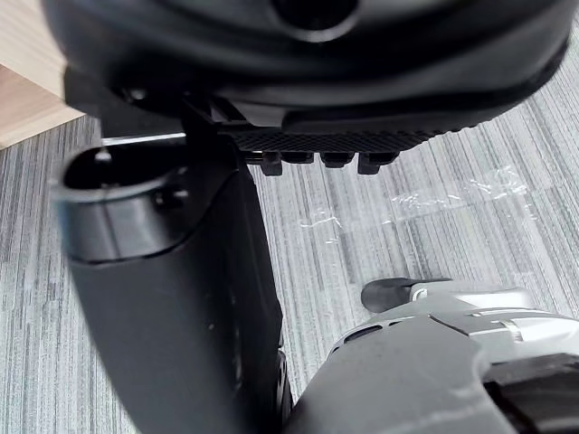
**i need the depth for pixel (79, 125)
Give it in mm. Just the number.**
871

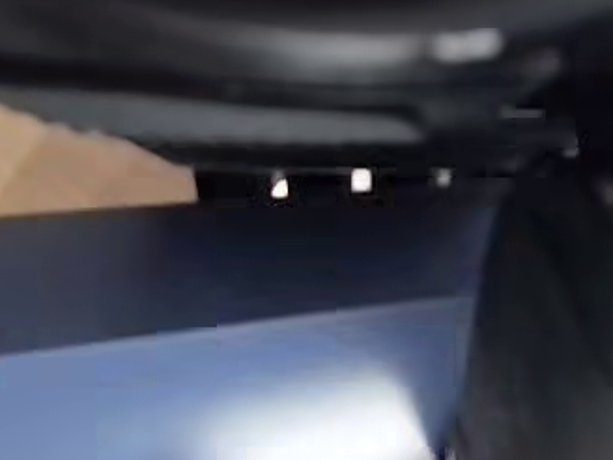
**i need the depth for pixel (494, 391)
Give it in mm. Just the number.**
62

